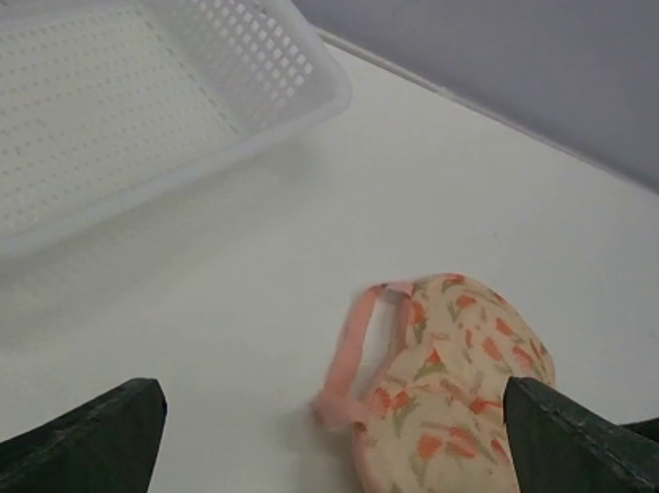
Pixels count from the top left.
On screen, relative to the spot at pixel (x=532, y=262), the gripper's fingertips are lower.
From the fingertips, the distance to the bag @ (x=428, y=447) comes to 13.5 inches.
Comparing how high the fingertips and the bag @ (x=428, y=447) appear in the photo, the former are higher.
